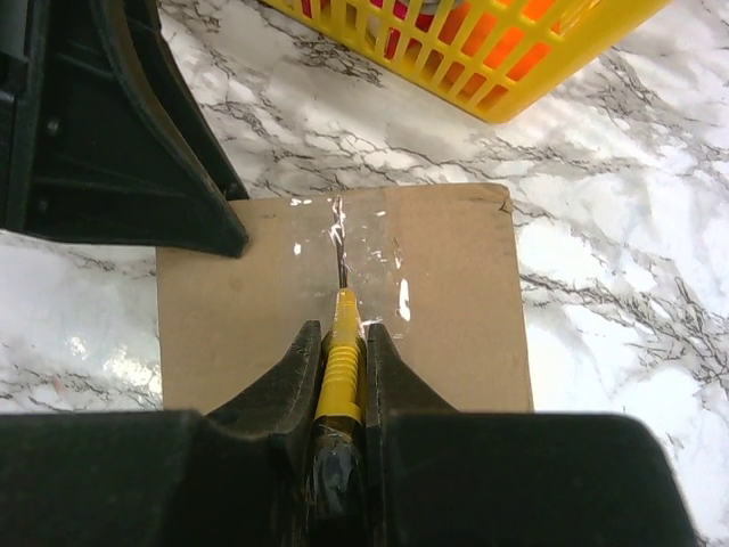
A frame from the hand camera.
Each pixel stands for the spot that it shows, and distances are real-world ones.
**Question:** Could you work out the distance between point column 158, row 231 and point column 621, row 65?
**Answer:** 13.8in.

**Question:** Out of point column 621, row 65 and point column 320, row 250, which is closer in?
**Answer:** Point column 320, row 250.

**Question:** Point column 158, row 231 and point column 482, row 66: which is further from the camera?
**Answer:** Point column 482, row 66.

**Question:** From the viewpoint of this shot, is point column 557, row 196 under 30in away? Reply YES or NO.
**Answer:** YES.

**Question:** how far away is point column 710, row 252 from the camera in this shot
**Answer:** 12.9in.

**Question:** What distance separates point column 661, row 351 from the camera?
**Answer:** 12.4in.

